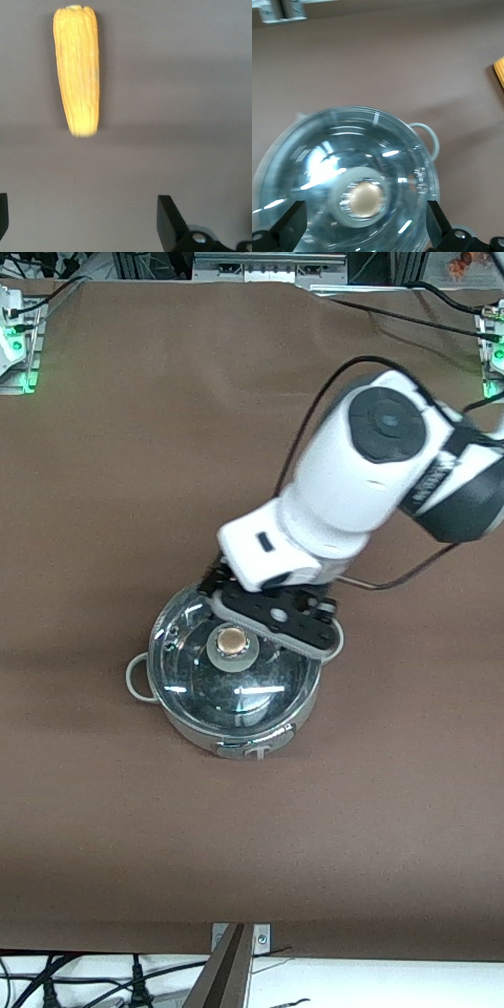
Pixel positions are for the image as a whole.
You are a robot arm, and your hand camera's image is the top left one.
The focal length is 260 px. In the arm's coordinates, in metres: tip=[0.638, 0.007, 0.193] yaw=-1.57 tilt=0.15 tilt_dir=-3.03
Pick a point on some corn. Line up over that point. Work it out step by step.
Corn: pixel (77, 71)
Where the gripper would land: (89, 122)
Gap right in the picture ≈ -0.013 m
Gap up in the picture ≈ 0.065 m
Picture right, in the arm's axes = (cos(yaw), sin(yaw)) = (cos(-1.57), sin(-1.57)) = (0.001, -1.000)
Picture up, in the arm's axes = (-sin(yaw), cos(yaw)) = (1.000, 0.001)
Move = gap right × picture right + gap up × picture up = -0.013 × (0.001, -1.000) + 0.065 × (1.000, 0.001) = (0.065, 0.013) m
Target = tip + move = (0.638, 0.007) + (0.065, 0.013) = (0.703, 0.020) m
Length of the move = √(0.065² + 0.013²) = 0.066 m
Lined up before moving (within 0.02 m)? 0.066 ≥ 0.02, so no
